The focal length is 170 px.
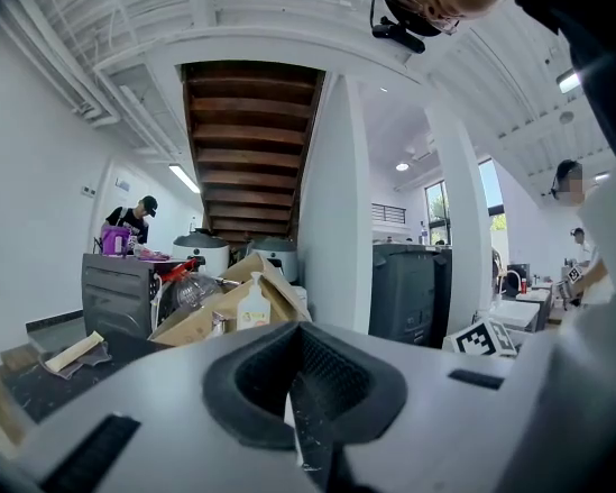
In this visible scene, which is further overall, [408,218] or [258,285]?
[408,218]

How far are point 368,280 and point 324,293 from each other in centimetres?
51.2

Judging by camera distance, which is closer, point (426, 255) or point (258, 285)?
point (258, 285)

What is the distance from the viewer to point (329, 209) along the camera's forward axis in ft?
4.339

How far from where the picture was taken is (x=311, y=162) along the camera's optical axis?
2039mm

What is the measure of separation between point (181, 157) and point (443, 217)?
7268 millimetres

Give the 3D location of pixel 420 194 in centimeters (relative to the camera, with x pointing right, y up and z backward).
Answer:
(455.1, 205.1, -602.8)

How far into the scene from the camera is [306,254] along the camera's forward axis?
6.654 ft

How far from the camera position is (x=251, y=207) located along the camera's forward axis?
2.264 meters

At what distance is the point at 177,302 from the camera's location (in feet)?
2.122

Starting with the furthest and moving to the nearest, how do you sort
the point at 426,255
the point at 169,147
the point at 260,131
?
the point at 169,147 → the point at 260,131 → the point at 426,255

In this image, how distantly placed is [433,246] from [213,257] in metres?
1.691

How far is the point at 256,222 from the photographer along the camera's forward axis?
2.467 metres

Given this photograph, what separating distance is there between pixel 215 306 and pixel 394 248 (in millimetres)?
970

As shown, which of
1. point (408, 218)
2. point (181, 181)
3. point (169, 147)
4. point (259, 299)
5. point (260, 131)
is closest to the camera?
point (259, 299)

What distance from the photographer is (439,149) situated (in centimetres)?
111.9

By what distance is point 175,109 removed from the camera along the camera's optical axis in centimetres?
111.1

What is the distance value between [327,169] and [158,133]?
2.022 meters

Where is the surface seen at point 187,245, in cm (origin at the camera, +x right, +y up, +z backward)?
(-102.4, 0.5, -124.9)

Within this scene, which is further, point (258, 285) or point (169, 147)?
point (169, 147)

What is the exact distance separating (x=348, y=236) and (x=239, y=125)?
154.0cm

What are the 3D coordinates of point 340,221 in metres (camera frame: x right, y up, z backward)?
(0.214, 0.162, -1.095)

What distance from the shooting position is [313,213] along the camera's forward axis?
183.2 centimetres
